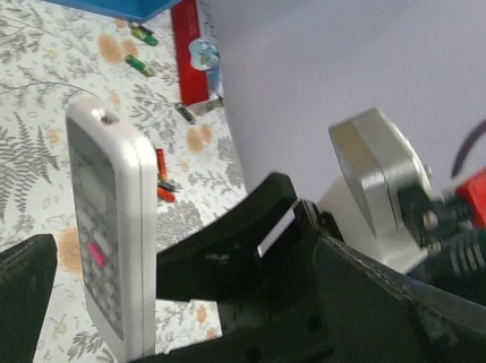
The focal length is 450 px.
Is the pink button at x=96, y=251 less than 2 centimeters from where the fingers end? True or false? false
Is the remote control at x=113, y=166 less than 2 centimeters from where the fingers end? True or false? false
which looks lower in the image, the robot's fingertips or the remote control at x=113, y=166 the robot's fingertips
